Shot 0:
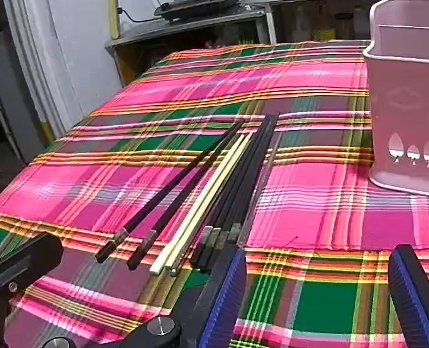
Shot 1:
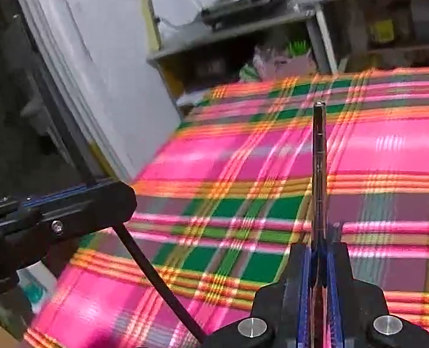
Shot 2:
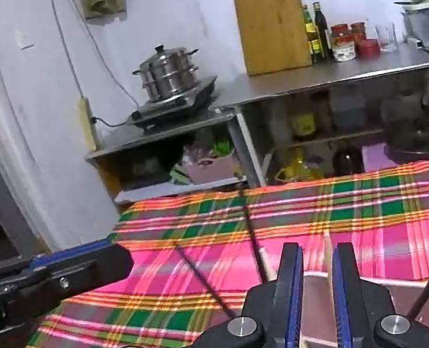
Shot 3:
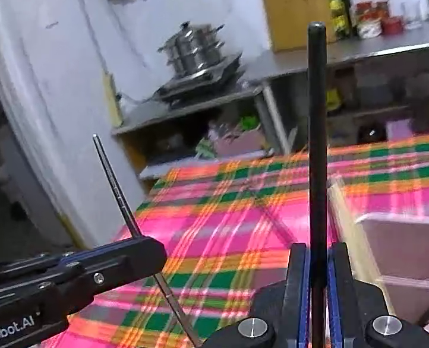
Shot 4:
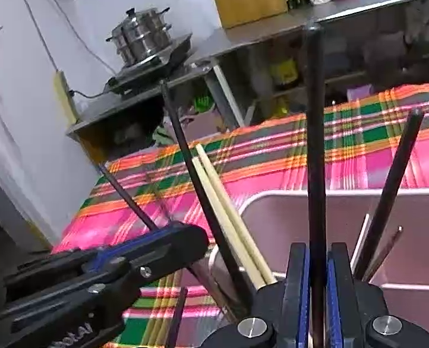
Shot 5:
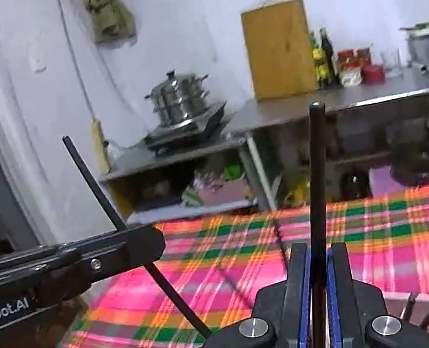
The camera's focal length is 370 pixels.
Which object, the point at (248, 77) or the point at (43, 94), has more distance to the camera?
point at (248, 77)
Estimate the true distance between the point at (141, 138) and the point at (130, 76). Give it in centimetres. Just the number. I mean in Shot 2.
54.5
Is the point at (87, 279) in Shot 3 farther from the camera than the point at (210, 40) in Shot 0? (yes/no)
no
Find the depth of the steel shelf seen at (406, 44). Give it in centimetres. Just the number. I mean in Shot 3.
108.8
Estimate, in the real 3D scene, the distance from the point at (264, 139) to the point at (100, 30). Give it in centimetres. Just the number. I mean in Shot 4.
153.1
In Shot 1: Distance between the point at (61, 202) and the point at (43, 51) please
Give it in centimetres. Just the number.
144.5
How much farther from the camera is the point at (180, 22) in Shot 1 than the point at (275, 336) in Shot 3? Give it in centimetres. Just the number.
157.5
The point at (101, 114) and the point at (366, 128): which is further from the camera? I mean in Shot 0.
point at (101, 114)
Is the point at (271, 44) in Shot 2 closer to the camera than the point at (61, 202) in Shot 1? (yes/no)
no
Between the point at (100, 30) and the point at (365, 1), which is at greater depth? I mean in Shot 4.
point at (100, 30)
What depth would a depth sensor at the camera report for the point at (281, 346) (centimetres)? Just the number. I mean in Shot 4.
7.6
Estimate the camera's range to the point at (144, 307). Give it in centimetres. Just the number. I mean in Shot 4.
40.2
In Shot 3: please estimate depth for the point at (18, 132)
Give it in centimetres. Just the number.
141.3
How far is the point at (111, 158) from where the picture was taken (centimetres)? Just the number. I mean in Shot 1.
152.9
